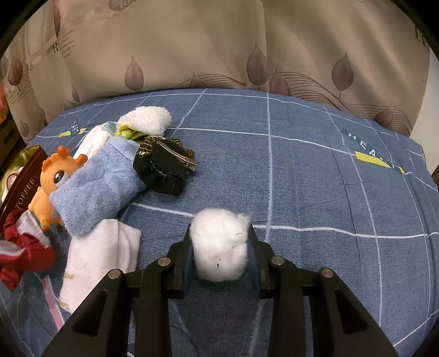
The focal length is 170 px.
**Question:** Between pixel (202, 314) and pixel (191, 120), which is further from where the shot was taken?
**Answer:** Pixel (191, 120) is farther.

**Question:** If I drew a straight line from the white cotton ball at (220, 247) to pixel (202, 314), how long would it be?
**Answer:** Somewhere around 50 mm.

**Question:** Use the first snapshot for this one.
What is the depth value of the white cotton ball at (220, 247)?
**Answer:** About 90 mm from the camera.

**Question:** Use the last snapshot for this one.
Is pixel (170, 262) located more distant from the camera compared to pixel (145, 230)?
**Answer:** No.

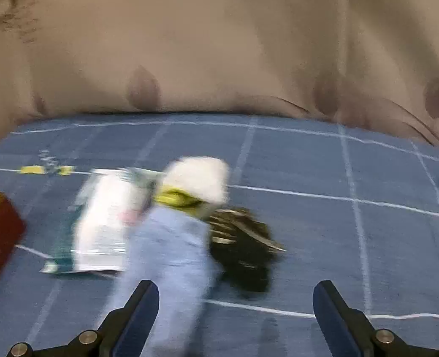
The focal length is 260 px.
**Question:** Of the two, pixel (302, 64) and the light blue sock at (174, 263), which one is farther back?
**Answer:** Farther: pixel (302, 64)

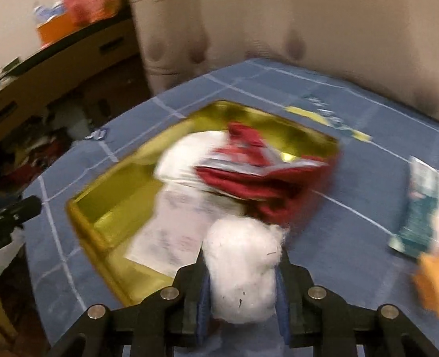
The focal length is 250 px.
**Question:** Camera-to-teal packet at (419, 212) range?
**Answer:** Somewhere near 171 mm.

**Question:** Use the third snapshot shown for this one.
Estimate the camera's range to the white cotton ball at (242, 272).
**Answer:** Roughly 88 mm.

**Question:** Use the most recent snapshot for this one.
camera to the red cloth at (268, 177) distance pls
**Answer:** 190 mm, roughly.

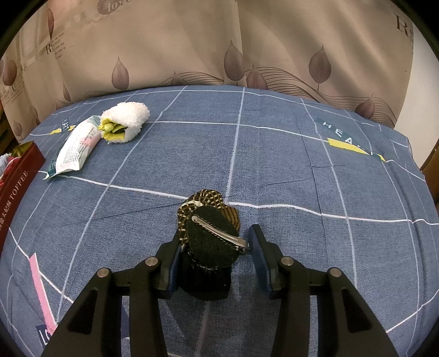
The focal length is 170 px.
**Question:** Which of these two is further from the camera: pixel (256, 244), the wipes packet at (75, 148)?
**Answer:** Looks like the wipes packet at (75, 148).

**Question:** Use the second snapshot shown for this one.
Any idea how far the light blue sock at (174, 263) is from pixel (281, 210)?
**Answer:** I get 115 mm.

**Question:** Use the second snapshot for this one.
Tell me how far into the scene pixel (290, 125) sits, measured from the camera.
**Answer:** About 354 mm.

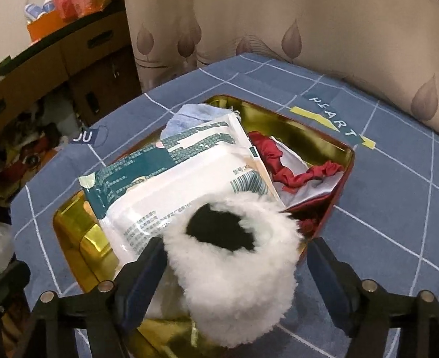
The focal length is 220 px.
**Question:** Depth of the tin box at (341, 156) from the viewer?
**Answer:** 190 mm.

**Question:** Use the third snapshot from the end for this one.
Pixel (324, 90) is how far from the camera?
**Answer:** Depth: 397 mm.

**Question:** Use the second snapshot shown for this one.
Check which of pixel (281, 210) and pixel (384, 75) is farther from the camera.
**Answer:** Pixel (384, 75) is more distant.

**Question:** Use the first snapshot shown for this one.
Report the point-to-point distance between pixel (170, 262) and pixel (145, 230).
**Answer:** I get 61 mm.

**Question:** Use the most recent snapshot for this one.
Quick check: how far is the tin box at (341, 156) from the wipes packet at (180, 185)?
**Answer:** I'd say 153 mm.

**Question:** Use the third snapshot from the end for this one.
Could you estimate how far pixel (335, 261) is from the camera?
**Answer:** It's about 182 mm away.

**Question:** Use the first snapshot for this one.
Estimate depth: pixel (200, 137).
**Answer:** It's 203 mm away.

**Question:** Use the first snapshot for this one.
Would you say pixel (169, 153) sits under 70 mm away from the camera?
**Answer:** No.

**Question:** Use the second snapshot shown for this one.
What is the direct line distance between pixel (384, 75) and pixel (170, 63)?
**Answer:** Around 304 mm.

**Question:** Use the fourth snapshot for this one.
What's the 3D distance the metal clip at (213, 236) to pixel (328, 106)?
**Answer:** About 373 mm.

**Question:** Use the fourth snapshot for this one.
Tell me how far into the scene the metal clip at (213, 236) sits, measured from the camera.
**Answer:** Close to 97 mm.

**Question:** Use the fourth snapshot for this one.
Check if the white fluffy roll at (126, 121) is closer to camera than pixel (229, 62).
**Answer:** Yes.

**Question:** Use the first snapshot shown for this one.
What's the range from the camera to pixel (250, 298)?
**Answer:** Roughly 92 mm from the viewpoint.

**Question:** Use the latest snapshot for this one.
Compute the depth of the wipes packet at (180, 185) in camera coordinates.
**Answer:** Approximately 134 mm.

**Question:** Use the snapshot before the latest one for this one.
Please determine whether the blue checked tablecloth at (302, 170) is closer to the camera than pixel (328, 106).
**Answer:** Yes.

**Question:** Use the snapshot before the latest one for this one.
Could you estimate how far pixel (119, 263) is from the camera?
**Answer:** It's roughly 104 mm from the lens.

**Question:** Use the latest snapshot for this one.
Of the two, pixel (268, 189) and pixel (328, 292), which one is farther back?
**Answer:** That's pixel (268, 189).

